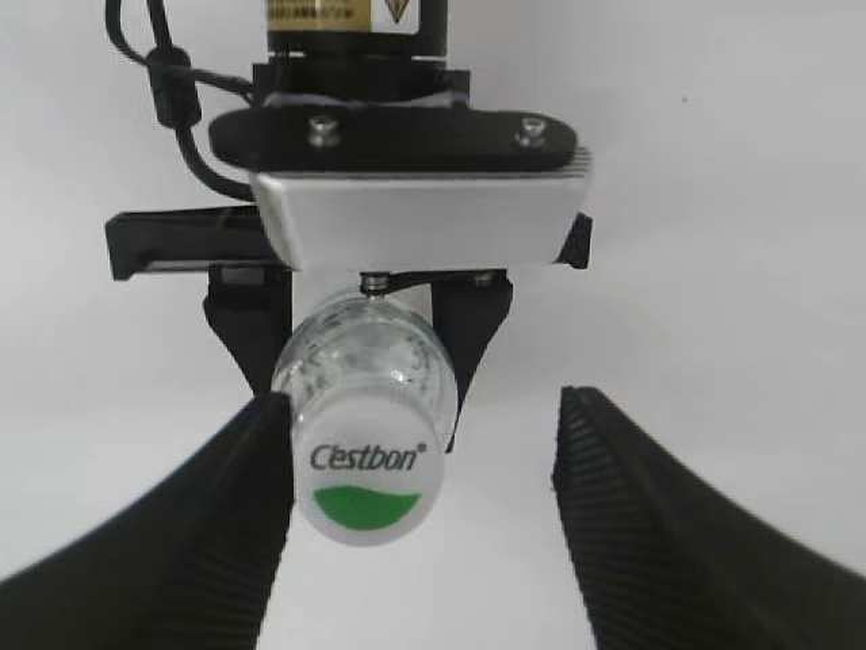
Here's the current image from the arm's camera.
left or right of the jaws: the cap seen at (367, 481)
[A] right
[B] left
B
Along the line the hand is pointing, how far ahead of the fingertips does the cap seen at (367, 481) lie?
9 mm
